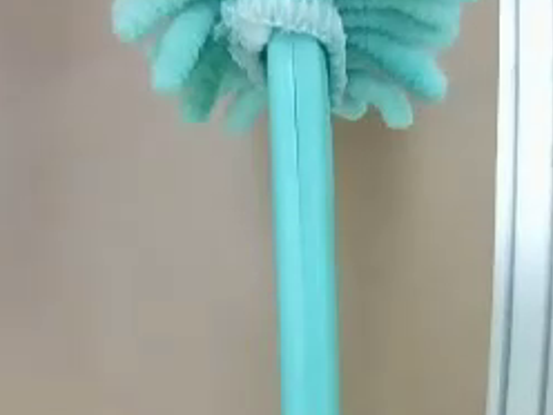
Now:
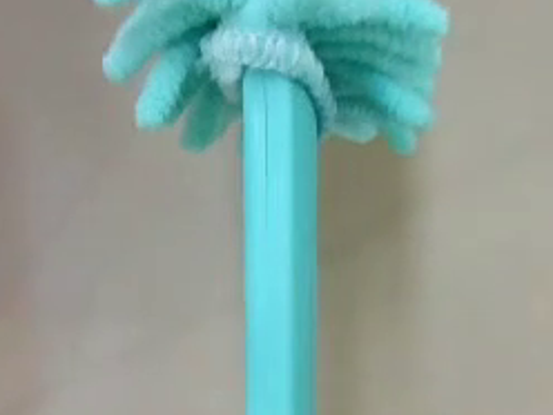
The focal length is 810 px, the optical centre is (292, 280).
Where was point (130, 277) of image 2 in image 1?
[9, 29]
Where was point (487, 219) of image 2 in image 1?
out of view
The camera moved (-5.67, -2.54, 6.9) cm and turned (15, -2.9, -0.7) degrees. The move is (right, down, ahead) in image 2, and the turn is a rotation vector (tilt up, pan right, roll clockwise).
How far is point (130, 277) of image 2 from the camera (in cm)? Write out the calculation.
In image 1: (9, 29)
Lens distortion: too large to triangulate
Depth ≈ 37.2 cm
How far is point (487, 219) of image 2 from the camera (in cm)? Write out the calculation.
In image 1: out of view, so can't triangulate
Depth ≈ 36.8 cm
